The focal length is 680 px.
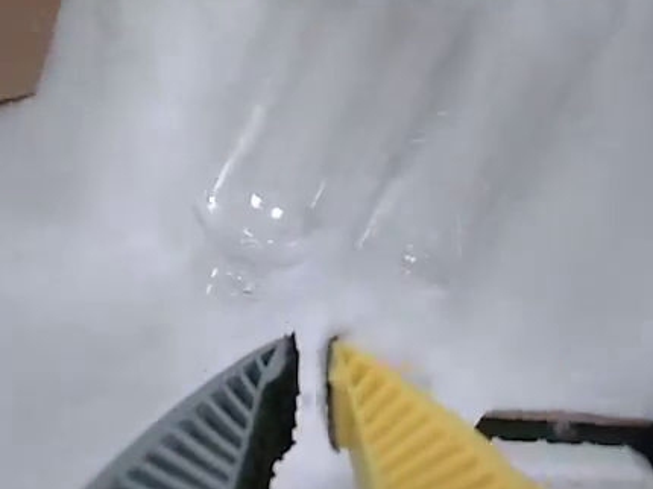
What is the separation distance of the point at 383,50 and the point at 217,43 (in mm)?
51

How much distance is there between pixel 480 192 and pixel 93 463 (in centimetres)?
17.6

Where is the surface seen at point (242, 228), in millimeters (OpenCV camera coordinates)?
(-28, -5, 230)

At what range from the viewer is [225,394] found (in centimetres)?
11.3

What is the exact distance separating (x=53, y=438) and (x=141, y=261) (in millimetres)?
81

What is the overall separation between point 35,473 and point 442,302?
168 mm

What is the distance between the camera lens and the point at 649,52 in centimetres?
20.1

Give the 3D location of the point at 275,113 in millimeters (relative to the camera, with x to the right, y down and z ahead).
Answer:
(-16, -41, 218)

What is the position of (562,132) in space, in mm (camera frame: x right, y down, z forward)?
(73, -35, 210)

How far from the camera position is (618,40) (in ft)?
0.661

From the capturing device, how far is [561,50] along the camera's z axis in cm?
20.4

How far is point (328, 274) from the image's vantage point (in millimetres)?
231

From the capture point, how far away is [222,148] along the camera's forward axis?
0.730ft

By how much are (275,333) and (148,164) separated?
71 mm

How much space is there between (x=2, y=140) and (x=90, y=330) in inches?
2.76

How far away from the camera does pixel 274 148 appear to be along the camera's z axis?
0.221 metres

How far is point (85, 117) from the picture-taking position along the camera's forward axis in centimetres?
22.2

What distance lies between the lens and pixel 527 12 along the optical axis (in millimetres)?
203
